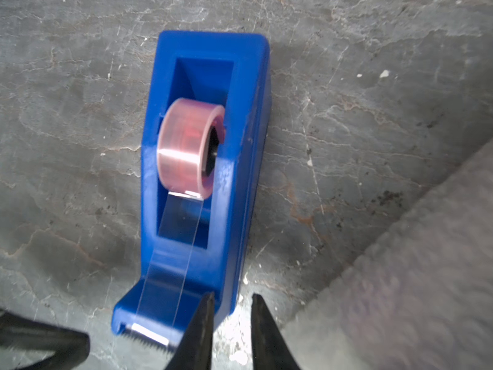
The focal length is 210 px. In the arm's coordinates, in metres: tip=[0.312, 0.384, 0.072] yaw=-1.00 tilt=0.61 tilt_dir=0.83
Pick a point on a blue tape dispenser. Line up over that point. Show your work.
Blue tape dispenser: pixel (207, 116)
Spot straight below the gripper: (250, 269)
Error right in the picture ~ -0.010 m
Error up in the picture ~ 0.078 m
Picture right, in the arm's axes = (cos(yaw), sin(yaw)) = (cos(-1.00), sin(-1.00)) = (0.540, -0.841)
Picture up, in the arm's axes = (-sin(yaw), cos(yaw)) = (0.841, 0.540)
Move = error right * picture right + error up * picture up = -0.010 * (0.540, -0.841) + 0.078 * (0.841, 0.540) = (0.060, 0.051) m
Target = tip + move = (0.312, 0.384) + (0.060, 0.051) = (0.372, 0.435) m
Length of the move = sqrt(0.060**2 + 0.051**2) = 0.079 m
Lined up to begin with (within 0.02 m)? 0.079 >= 0.02, so no
